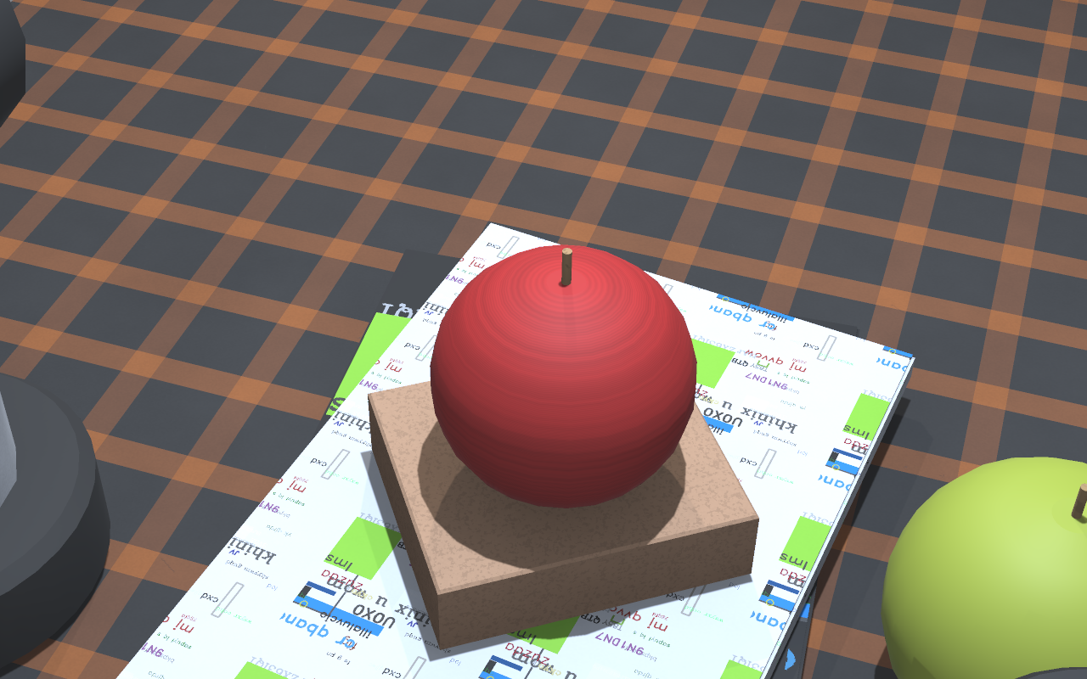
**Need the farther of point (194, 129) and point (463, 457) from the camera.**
Point (194, 129).

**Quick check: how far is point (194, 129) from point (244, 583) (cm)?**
Estimated: 25.4 cm.

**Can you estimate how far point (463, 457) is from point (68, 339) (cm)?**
19.7 cm

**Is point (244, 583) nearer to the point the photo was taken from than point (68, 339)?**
yes

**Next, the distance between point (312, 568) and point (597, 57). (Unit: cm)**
That's roughly 31.1 cm.

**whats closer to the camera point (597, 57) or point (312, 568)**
Point (312, 568).

